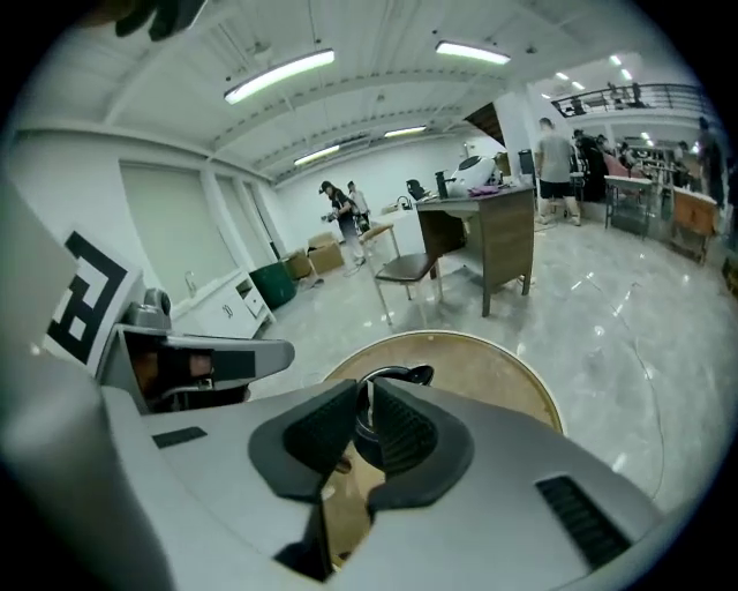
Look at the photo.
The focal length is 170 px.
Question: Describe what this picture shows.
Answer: A fisheye view from a gripper over a round table with a black object between its jaws, in a bright white room with a desk, a chair, boxes and several people in the background.

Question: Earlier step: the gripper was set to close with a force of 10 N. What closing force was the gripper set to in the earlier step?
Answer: 10 N

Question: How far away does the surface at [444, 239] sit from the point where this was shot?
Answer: It's about 151 cm away.

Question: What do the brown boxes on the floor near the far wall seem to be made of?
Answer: cardboard

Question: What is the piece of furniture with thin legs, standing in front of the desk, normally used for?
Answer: sitting on

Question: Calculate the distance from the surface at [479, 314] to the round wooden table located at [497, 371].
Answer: About 84 cm, straight-line.

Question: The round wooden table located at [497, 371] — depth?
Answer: 35 cm, roughly.

